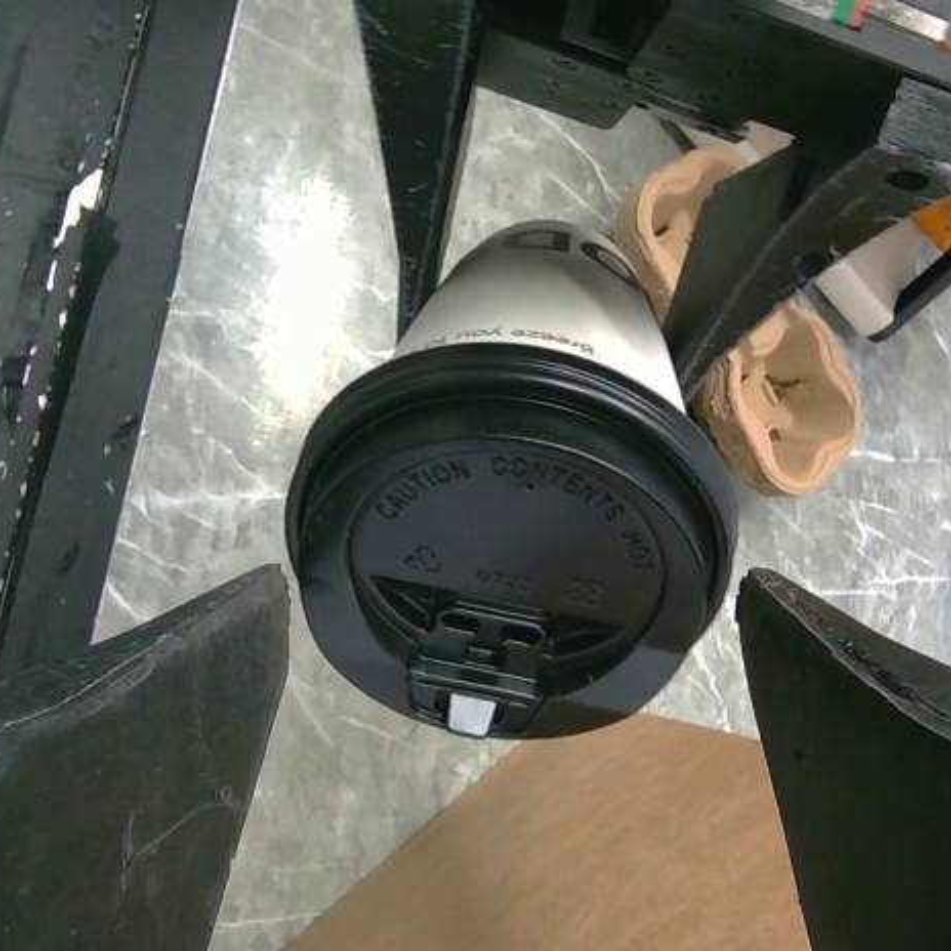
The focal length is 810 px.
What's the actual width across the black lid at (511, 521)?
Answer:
8.2 cm
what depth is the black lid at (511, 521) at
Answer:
14.0 cm
